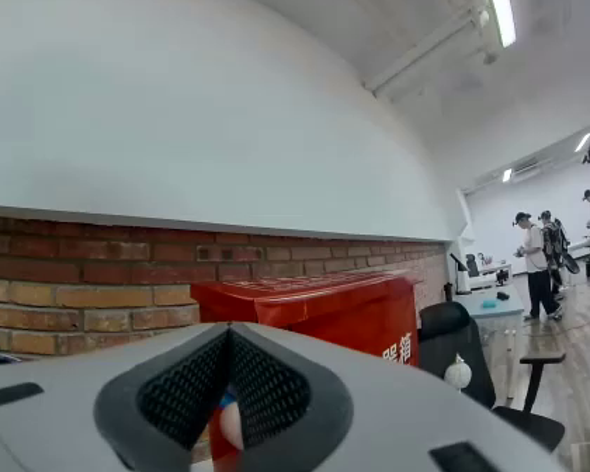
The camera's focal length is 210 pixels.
Okay, the surface at (83, 198) versus the surface at (349, 135): which one's closer to the camera?
Answer: the surface at (83, 198)
Okay, the surface at (395, 51) versus the surface at (52, 76): which one's closer to the camera?
Answer: the surface at (52, 76)
Okay, the surface at (134, 357) versus the surface at (288, 160): which one's closer to the camera?
Answer: the surface at (134, 357)
Checking: how far is the surface at (330, 108) from my camera right now? A rough figure will do. Say it as you would aloud.
Answer: one hundred three centimetres
Based on this photo, what's the distance between the surface at (330, 108) and the surface at (288, 160)? A rough figure will do. Say it as you would aloud.
Answer: fifty-eight centimetres
